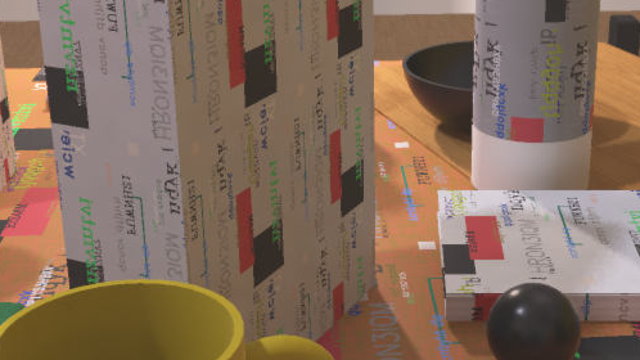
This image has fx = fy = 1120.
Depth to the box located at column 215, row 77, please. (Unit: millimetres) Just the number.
429

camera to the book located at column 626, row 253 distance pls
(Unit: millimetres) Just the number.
584

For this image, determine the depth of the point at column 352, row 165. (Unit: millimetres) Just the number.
548

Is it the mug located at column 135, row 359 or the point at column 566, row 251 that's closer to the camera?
mug located at column 135, row 359

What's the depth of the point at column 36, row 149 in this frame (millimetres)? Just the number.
805

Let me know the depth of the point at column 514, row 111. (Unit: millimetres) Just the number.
669

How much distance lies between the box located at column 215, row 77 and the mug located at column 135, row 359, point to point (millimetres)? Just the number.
107

